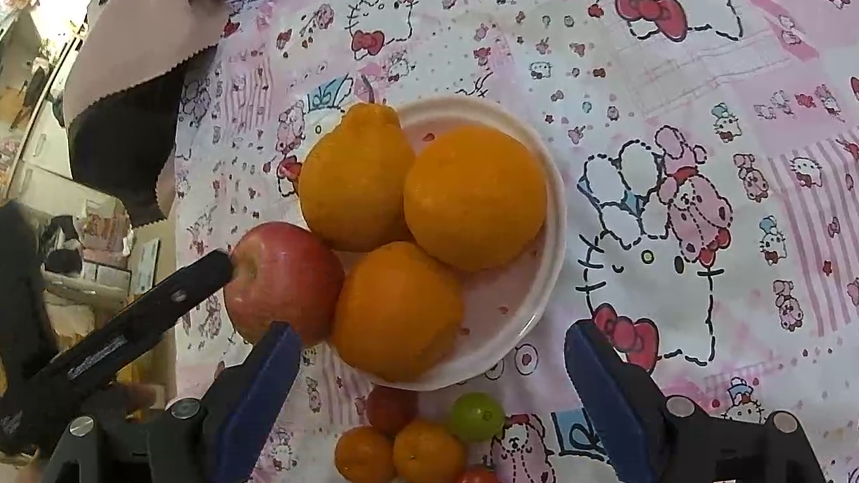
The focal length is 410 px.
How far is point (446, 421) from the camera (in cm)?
23.2
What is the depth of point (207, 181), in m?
0.443
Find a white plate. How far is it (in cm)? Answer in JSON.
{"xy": [550, 243], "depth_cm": 21.8}
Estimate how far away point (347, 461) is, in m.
0.225
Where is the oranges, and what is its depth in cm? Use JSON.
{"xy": [475, 197], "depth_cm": 20.0}
